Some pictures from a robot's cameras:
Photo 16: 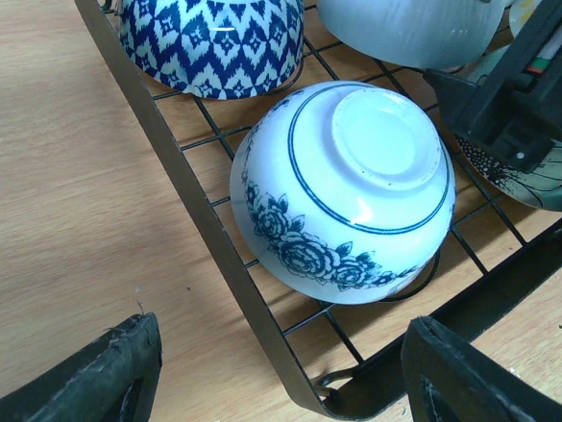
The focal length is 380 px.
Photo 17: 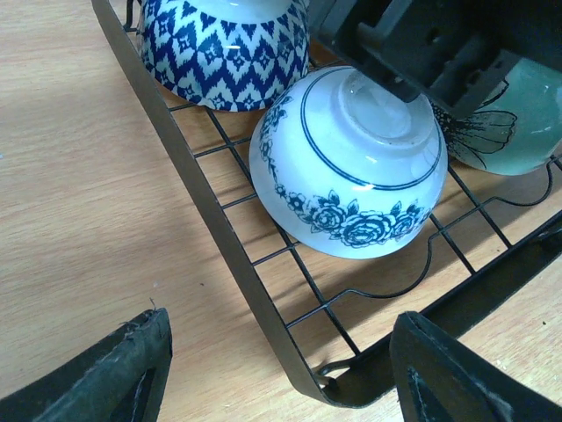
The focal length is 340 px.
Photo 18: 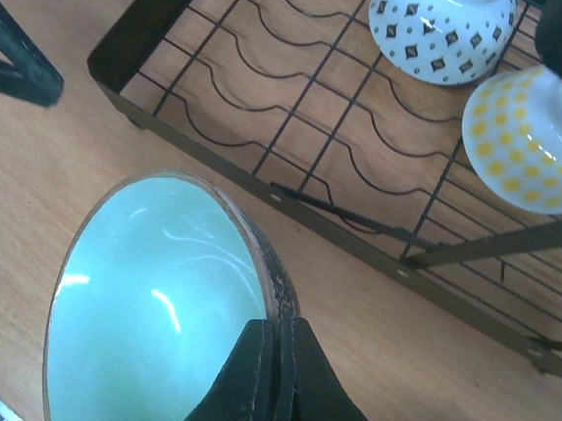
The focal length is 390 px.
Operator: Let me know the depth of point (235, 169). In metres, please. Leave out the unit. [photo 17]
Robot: 0.226
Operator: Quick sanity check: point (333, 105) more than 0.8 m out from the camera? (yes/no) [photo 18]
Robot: No
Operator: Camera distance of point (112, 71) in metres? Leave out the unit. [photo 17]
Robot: 0.239
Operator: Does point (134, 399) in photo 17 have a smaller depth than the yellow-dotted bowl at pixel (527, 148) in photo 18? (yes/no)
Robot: Yes
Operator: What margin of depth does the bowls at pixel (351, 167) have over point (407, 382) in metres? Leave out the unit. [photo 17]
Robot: 0.073
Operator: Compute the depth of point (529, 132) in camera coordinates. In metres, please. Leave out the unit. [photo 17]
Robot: 0.209
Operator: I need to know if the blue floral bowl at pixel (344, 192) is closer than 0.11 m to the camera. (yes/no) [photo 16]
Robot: No
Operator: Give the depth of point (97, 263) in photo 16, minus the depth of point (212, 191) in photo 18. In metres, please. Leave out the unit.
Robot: 0.068
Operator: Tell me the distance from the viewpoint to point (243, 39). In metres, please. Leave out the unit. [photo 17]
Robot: 0.185
